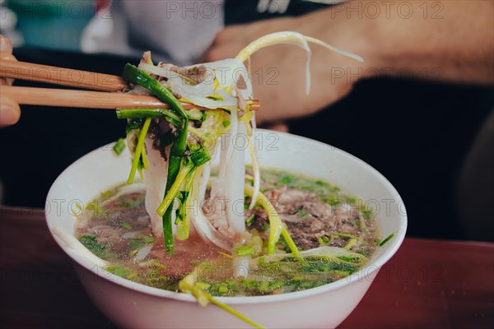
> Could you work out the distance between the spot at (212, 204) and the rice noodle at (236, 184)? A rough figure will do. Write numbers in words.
two centimetres
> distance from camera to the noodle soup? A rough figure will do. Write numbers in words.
forty-two centimetres
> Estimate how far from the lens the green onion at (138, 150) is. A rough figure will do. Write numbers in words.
forty-two centimetres
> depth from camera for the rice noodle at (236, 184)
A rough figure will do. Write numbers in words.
forty-six centimetres
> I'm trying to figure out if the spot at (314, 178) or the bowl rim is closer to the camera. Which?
the bowl rim
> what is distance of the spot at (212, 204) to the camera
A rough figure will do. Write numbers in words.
forty-six centimetres
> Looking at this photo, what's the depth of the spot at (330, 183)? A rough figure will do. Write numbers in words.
fifty-two centimetres
